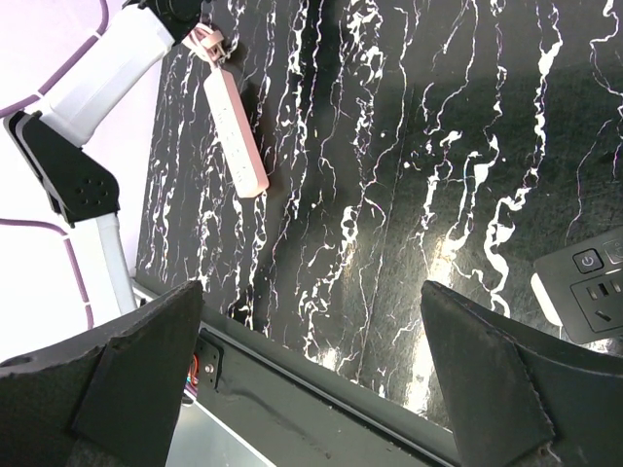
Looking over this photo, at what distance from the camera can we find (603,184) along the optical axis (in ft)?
0.988

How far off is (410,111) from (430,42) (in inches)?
2.89

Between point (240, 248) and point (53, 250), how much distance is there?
44.0 cm

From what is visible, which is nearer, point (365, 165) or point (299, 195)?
point (365, 165)

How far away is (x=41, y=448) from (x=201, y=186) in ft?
2.085

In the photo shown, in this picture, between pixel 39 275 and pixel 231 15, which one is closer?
pixel 231 15

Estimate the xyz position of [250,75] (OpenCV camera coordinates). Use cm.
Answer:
(-10.1, -25.4, 59.4)

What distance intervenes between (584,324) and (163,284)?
2.258 feet

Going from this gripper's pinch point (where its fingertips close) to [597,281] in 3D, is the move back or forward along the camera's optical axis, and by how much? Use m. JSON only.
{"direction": "forward", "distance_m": 0.079}

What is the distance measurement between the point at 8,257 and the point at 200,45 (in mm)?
525

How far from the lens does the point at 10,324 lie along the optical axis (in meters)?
0.723

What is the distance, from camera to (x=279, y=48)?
1.813ft

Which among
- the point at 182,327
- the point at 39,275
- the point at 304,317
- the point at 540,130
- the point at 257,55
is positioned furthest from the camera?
the point at 39,275

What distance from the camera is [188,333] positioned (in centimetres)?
13.1

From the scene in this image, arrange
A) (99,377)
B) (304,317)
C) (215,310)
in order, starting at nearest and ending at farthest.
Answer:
(99,377) → (304,317) → (215,310)

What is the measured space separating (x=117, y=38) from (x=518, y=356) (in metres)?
0.497

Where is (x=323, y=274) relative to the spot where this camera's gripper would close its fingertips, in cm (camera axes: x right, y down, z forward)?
(1.2, 2.7, 33.3)

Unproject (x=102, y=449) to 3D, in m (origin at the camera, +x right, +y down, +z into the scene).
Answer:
(-0.044, 0.044, 0.079)

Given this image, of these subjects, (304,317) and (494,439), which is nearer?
(494,439)

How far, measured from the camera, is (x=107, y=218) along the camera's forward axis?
1.553 ft

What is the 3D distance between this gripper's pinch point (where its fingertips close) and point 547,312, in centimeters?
24.1

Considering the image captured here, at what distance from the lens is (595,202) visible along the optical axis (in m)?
0.304

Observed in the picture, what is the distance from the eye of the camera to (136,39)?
1.420 feet

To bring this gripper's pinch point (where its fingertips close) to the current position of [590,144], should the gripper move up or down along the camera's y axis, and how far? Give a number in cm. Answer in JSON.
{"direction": "up", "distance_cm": 9.5}

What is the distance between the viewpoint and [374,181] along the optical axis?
440mm

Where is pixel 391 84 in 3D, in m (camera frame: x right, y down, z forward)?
(0.086, -0.174, 0.430)

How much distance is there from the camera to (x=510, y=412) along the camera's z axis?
81 mm
